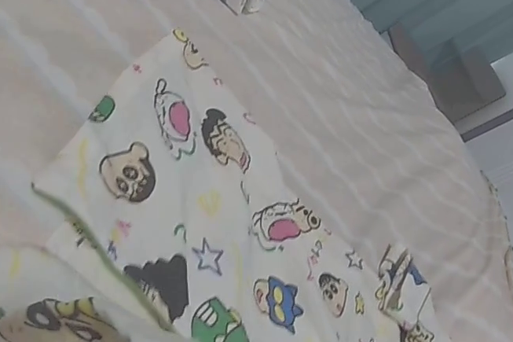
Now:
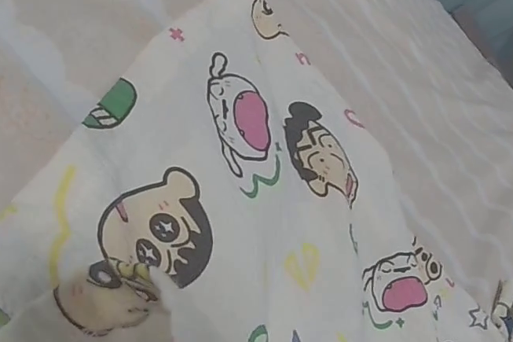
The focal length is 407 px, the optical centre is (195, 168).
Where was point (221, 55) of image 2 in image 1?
[162, 80]
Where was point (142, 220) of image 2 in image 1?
[119, 168]
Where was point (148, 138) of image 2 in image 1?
[121, 127]
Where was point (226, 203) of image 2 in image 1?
[163, 162]
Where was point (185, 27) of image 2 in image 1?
[141, 63]
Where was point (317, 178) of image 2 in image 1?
[221, 154]
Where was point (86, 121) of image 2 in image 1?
[90, 118]
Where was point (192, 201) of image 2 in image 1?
[145, 160]
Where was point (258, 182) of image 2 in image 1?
[181, 153]
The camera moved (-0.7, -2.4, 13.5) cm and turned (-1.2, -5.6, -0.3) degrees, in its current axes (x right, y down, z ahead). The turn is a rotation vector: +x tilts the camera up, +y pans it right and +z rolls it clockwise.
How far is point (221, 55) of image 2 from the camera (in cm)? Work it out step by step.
Same point in image 1: (162, 80)
Lens distortion: small
With the camera's turn undone = (162, 80) rotated by (1.2, 5.6, 0.3) degrees = (202, 71)
Shift in x = 202 - 221 = -19 px
Pixels from centre = 202 - 195 = 7 px
Depth = (focal length * move right - pixels from centre * move ahead) / shift = (407 * (-0.7) - 7 * 13.5) / (-19) = (-284.9 - 94.5) / (-19) = -379.4 / (-19) = 20.0 cm
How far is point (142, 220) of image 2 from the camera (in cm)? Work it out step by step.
Same point in image 1: (119, 168)
Lens distortion: small
With the camera's turn undone = (119, 168) rotated by (1.2, 5.6, 0.3) degrees = (160, 159)
Shift in y = 159 - 220 = -61 px
Pixels from centre = 159 - 168 = -9 px
Depth = (focal length * move down - pixels from centre * move ahead) / shift = (407 * (-2.4) - (-9) * 13.5) / (-61) = (-976.8 - (-121.5)) / (-61) = -855.3 / (-61) = 14.0 cm
